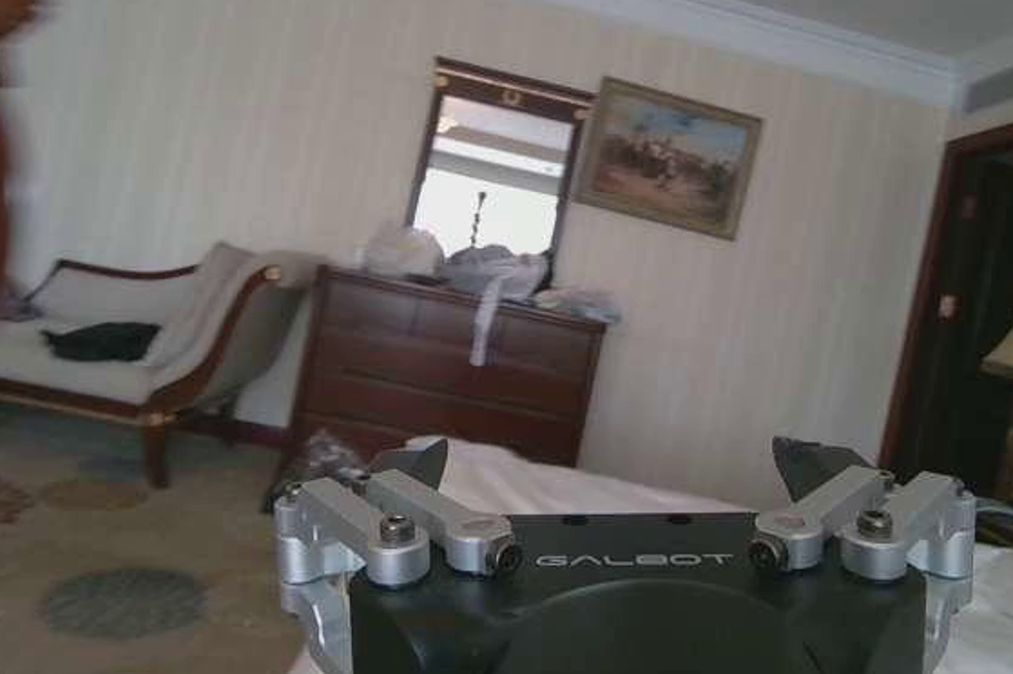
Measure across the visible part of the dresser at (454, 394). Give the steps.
True size ≈ 114.4 cm
Edge pixels: (302, 367), (583, 418)
Size in the image = √((583 - 302)² + (418 - 367)²) = 286 px
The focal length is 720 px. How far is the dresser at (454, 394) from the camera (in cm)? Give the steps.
Depth = focal length · true size / size in the image = 720 · 114.4 / 286 = 288.0 cm
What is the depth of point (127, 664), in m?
1.530
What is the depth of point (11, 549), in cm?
188.1
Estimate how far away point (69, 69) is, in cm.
313.6
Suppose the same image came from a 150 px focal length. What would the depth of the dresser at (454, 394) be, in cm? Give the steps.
Depth = focal length · true size / size in the image = 150 · 114.4 / 286 = 60.0 cm
